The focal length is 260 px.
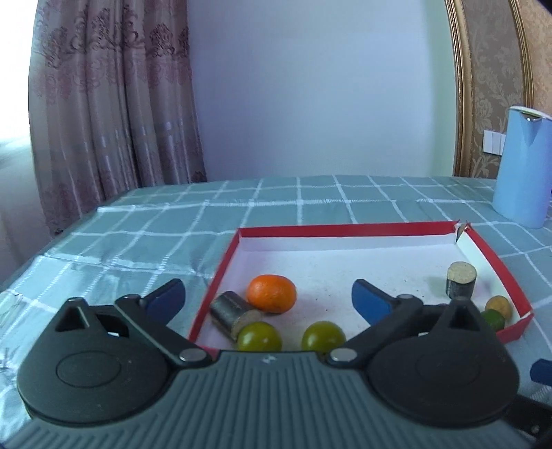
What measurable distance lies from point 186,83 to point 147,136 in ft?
1.362

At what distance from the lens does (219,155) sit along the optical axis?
1264 mm

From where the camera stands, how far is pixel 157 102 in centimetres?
100.6

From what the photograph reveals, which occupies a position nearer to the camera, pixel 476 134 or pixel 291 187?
pixel 291 187

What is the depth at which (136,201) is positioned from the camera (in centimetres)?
56.2

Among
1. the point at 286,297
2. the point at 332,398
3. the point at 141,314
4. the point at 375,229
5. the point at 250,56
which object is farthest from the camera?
the point at 250,56

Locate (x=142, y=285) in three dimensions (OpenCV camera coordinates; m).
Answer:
(-0.152, 0.080, 0.277)

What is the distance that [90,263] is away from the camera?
32.0 centimetres

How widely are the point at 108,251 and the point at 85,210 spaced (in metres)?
0.569

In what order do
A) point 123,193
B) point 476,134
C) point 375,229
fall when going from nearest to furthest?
point 375,229
point 123,193
point 476,134

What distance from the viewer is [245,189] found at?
0.570 metres

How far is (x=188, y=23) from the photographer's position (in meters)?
0.986

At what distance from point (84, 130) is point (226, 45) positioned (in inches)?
29.45

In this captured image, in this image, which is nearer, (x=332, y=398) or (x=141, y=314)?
(x=332, y=398)

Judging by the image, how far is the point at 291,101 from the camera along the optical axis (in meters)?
1.034

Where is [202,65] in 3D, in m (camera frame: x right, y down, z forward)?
(-0.326, -0.759, 1.077)

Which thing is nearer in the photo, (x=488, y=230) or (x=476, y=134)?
(x=488, y=230)

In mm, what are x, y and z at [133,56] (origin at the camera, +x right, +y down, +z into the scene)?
(-518, -624, 736)

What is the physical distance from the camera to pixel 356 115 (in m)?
0.966

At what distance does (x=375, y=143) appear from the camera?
987mm

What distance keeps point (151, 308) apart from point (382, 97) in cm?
109.0

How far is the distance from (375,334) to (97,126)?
0.935 metres

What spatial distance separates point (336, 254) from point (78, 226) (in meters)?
0.524
